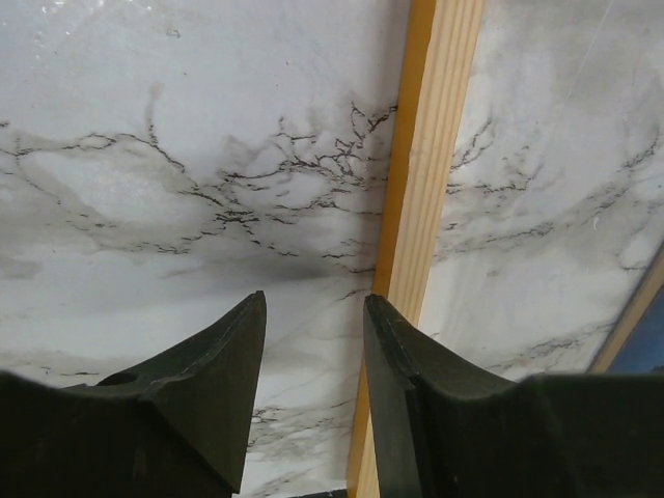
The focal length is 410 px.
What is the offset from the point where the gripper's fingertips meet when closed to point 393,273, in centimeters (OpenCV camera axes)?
(3.0, -1.1, 1.1)

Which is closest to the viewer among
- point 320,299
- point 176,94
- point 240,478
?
point 240,478

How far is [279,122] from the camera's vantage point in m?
0.135

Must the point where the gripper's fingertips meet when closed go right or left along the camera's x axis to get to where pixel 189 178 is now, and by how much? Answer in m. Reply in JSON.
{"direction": "left", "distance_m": 0.043}

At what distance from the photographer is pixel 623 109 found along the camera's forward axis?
0.157 metres

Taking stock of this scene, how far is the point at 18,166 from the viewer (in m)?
0.126

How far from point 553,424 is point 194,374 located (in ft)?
0.210

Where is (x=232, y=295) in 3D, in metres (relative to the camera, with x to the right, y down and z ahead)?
(-0.041, 0.017, 0.164)

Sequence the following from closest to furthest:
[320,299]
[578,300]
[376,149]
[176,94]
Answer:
1. [176,94]
2. [376,149]
3. [320,299]
4. [578,300]

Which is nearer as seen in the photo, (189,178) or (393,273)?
(189,178)

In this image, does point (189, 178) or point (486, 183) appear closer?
point (189, 178)

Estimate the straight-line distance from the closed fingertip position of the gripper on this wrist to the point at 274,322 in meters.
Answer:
0.033

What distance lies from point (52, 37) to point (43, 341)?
0.363ft

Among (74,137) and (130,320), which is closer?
(74,137)

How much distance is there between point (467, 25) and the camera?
0.126 m

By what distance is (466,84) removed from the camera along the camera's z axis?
5.35 inches

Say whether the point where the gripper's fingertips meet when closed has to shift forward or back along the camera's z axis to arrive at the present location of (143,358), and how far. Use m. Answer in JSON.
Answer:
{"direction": "forward", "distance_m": 0.021}

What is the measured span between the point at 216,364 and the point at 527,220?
0.475ft

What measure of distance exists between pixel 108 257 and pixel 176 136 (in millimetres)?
52

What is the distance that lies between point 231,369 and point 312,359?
0.327ft

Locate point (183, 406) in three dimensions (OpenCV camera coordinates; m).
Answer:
(-0.024, 0.024, 0.064)

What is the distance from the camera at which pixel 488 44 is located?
5.33 inches

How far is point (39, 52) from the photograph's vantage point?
11.3 centimetres

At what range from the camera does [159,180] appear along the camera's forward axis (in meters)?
0.136

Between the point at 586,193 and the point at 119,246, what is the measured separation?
18.9 centimetres

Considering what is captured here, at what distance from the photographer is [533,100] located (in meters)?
0.148

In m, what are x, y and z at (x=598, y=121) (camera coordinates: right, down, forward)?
(0.103, -0.052, 0.157)
